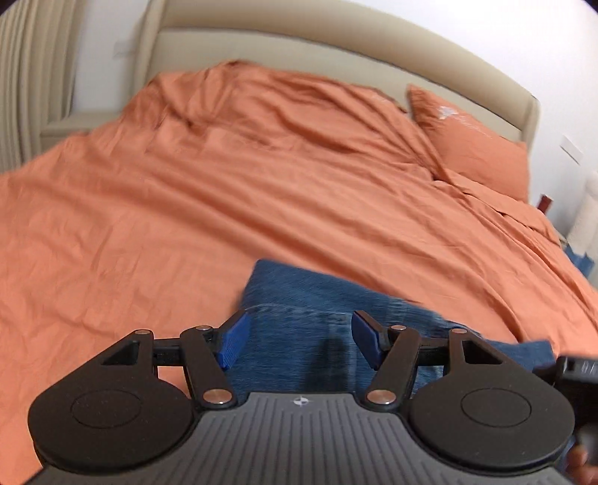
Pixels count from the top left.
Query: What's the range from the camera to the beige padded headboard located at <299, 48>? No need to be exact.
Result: Around 88cm
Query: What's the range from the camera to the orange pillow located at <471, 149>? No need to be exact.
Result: Around 85cm
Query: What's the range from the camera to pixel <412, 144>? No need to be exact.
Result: Around 74cm
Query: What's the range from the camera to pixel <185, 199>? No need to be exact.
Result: Around 34cm
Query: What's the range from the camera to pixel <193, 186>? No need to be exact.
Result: Around 37cm
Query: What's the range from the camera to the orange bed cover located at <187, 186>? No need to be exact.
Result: Around 37cm
